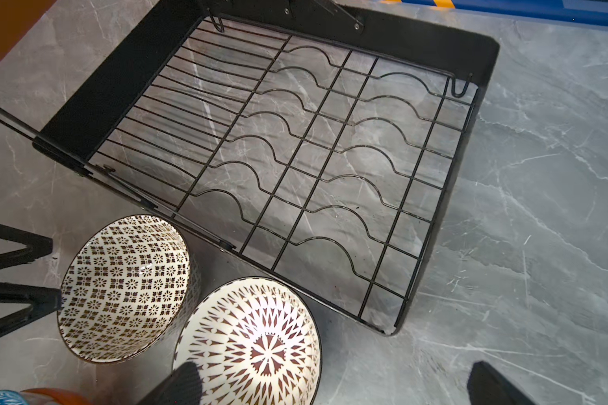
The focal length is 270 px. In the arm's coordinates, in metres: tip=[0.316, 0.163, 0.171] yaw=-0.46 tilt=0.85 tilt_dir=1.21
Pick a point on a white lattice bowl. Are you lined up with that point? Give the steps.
White lattice bowl: at (131, 282)
Going straight down, the gripper lands at: (356, 352)
Offset right in the image ≈ -0.227 m
Offset up in the image ≈ 0.063 m
Image right, in the arm's axes = (cos(yaw), sin(yaw)) = (cos(-0.46), sin(-0.46)) = (0.896, -0.444)
Image up, in the arm's axes = (-sin(yaw), cos(yaw)) = (0.444, 0.896)
Move = offset right × image right + offset up × image up = -0.227 × (0.896, -0.444) + 0.063 × (0.444, 0.896) = (-0.175, 0.157) m
Goal = tip + move = (0.316, 0.163) + (-0.175, 0.157) = (0.141, 0.320) m
Distance to move = √((-0.175)² + 0.157²) = 0.235 m
Lined up (within 0.02 m)? 0.235 ≥ 0.02, so no
